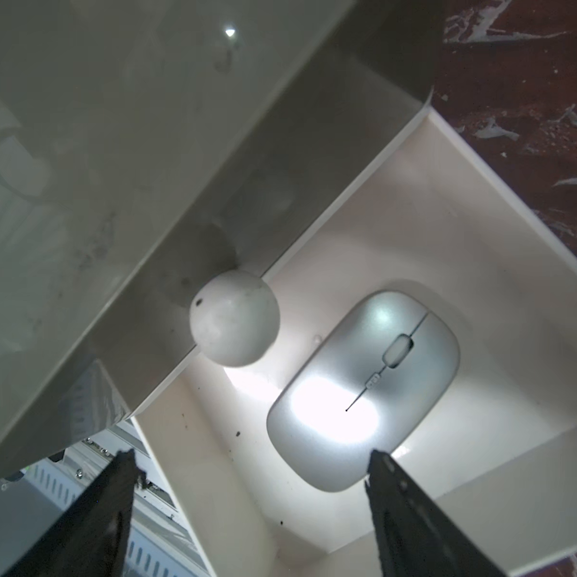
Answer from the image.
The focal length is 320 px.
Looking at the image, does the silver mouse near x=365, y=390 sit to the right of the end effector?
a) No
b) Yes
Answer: b) Yes
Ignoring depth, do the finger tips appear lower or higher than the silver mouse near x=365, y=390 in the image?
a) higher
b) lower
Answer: b) lower
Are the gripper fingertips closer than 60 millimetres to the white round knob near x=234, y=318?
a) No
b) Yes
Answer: b) Yes
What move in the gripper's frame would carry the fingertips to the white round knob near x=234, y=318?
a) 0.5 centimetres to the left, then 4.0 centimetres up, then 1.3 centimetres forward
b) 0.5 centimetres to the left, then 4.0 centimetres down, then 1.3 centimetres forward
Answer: a) 0.5 centimetres to the left, then 4.0 centimetres up, then 1.3 centimetres forward
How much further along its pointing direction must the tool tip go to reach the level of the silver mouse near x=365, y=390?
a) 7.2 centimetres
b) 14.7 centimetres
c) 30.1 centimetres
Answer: a) 7.2 centimetres
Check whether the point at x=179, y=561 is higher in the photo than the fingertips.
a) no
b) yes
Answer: a) no
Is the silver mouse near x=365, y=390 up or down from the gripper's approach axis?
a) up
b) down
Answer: b) down
